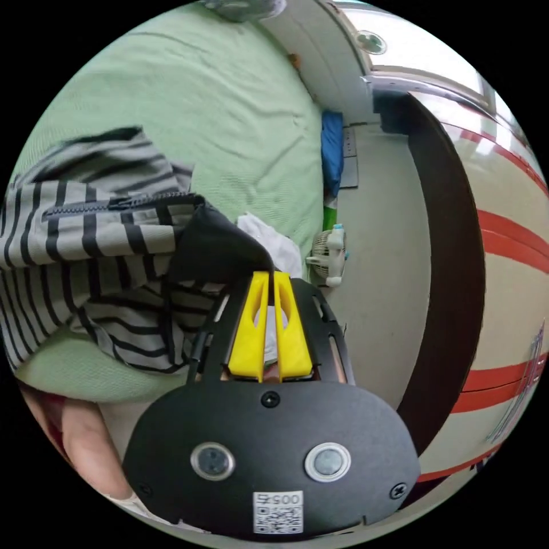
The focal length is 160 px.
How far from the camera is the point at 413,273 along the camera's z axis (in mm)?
699

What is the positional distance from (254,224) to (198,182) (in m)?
0.153

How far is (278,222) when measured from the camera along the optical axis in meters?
0.479

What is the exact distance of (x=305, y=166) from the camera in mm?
602

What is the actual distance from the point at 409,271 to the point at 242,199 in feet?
2.993

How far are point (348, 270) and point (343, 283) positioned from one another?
0.080 m

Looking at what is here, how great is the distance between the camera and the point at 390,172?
77.9 centimetres

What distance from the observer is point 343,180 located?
0.937 meters

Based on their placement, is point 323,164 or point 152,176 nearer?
point 152,176

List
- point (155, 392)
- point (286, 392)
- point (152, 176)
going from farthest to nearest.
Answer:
1. point (155, 392)
2. point (152, 176)
3. point (286, 392)

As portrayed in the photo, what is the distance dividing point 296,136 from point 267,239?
53.4cm

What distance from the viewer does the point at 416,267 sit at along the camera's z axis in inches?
27.33

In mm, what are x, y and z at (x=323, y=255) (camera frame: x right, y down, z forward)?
(199, -98, 667)

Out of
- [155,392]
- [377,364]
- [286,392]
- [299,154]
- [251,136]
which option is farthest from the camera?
[377,364]

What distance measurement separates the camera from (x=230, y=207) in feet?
1.017

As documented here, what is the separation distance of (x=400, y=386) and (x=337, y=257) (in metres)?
0.866

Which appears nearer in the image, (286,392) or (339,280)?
(286,392)

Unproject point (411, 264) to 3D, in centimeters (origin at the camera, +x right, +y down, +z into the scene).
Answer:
(75.5, -8.0, 70.9)

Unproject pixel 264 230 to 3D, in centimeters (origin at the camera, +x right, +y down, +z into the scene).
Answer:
(-3.0, -11.7, 37.4)

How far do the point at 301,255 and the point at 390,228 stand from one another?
25.02 inches

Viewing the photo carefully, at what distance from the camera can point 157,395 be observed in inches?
8.53

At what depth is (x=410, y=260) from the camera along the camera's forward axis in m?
0.714
